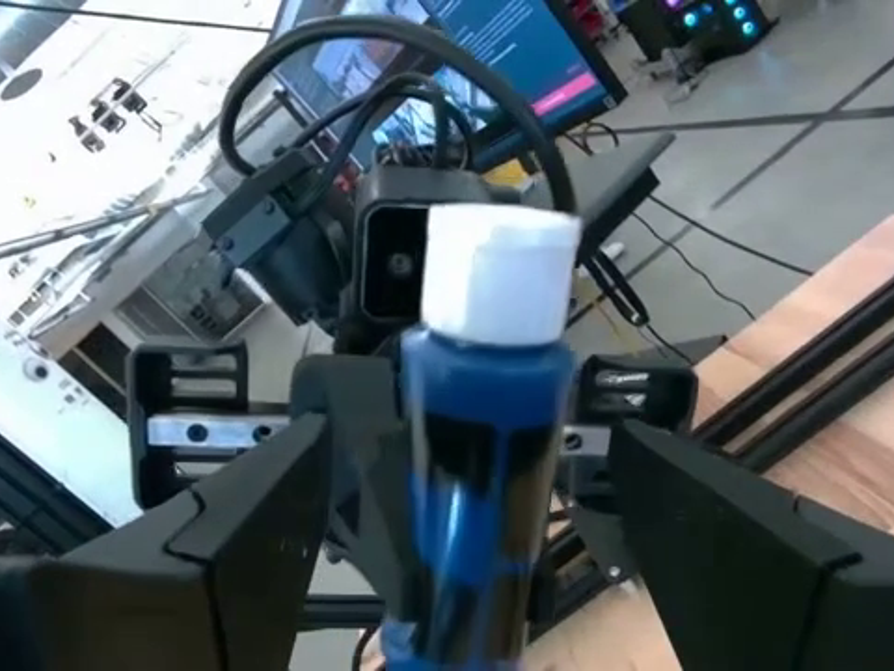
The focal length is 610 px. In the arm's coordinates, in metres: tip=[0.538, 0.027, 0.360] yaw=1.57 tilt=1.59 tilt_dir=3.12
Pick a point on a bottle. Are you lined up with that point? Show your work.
Bottle: at (485, 429)
Going straight down, the gripper lands at: (473, 440)
Error right in the picture ≈ 0.005 m
Error up in the picture ≈ -0.007 m
Picture right, in the arm's axes = (cos(yaw), sin(yaw)) = (cos(1.57), sin(1.57)) = (0.001, 1.000)
Picture up, in the arm's axes = (-sin(yaw), cos(yaw)) = (-1.000, 0.001)
Move = error right × picture right + error up × picture up = 0.005 × (0.001, 1.000) + (-0.007) × (-1.000, 0.001) = (0.007, 0.005) m
Goal = tip + move = (0.538, 0.027) + (0.007, 0.005) = (0.545, 0.032) m
Length of the move = √(0.007² + 0.005²) = 0.009 m
Lined up (within 0.02 m)? 0.009 < 0.02, so yes
